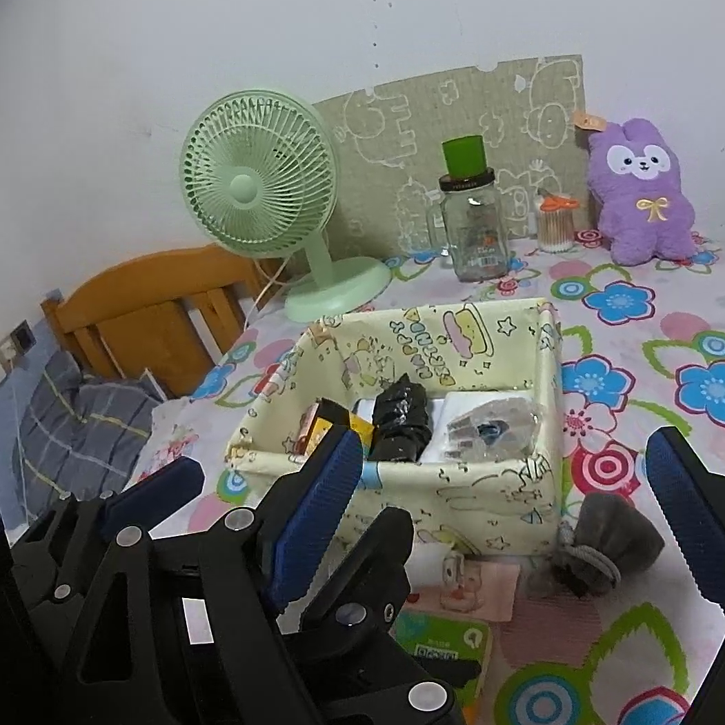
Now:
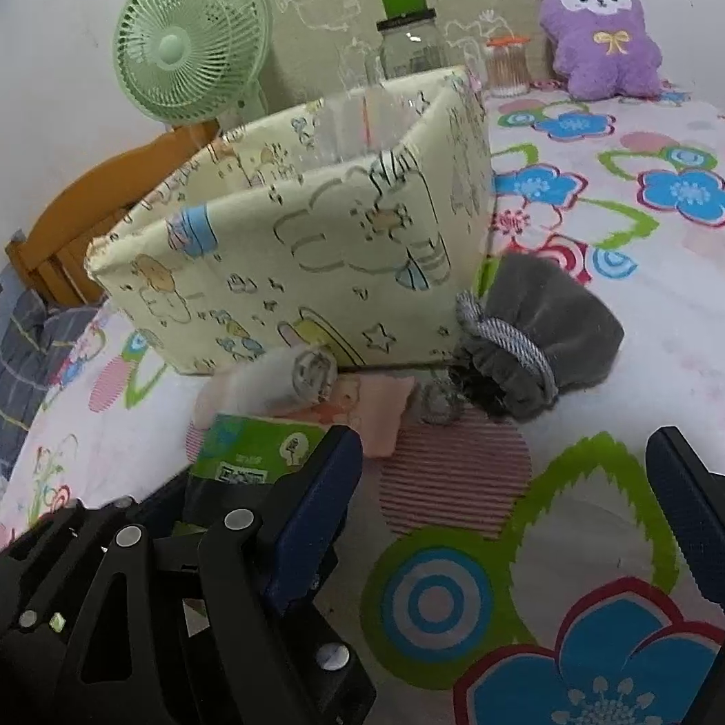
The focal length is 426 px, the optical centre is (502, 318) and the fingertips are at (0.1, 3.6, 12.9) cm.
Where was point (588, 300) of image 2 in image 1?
[645, 528]
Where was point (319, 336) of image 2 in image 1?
[450, 539]
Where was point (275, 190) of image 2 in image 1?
[444, 472]
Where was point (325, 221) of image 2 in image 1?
[480, 492]
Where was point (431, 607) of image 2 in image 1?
[541, 709]
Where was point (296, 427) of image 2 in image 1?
[469, 624]
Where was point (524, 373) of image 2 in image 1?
[604, 578]
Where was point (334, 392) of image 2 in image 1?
[464, 577]
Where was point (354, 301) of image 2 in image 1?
[485, 526]
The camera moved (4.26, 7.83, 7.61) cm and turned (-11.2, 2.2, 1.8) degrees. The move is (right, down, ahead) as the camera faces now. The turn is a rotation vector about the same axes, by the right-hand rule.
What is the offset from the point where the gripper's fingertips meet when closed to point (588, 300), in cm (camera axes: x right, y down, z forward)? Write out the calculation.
Match in image 1: (645, 528)
Lens distortion: too large to triangulate
Depth by eye ≈ 15.5 cm
Right of the camera = (x − centre x) × depth / focal length = (588 − 502) × 15.5 / 426 = 3.1 cm
Down from the camera = (y − centre y) × depth / focal length = (300 − 318) × 15.5 / 426 = -0.7 cm
From the fingertips = (right, down, depth) − fingertips = (3.1, -0.7, 15.5) − (0.1, 3.6, 12.9) = (3.0, -4.3, 2.6) cm
Would the fingertips close on that exact spot? no
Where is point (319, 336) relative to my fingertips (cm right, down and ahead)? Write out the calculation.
Match in image 1: (450, 539)
Lens distortion: significant, but it mostly cancels in the depth
With the camera's turn undone = (450, 539) rotated by (11.2, -2.2, -1.8) degrees = (443, 444)
Disparity in x = 443 − 319 = 124 px
Pixels from centre = 443 − 502 = -59 px
Depth = (focal length × move right − pixels from centre × move ahead) / disparity = (426 × 4.26 − (-59) × 7.61) / 124 = (1814.76 − (-448.99)) / 124 = 2263.75 / 124 = 18.3 cm
Right of the camera ≈ -8.4 cm
Down from the camera ≈ 0.8 cm
From the fingertips = (right, down, depth) − fingertips = (-8.4, 0.8, 18.3) − (0.1, 3.6, 12.9) = (-8.5, -2.8, 5.4) cm
Would the fingertips close on that exact spot? no
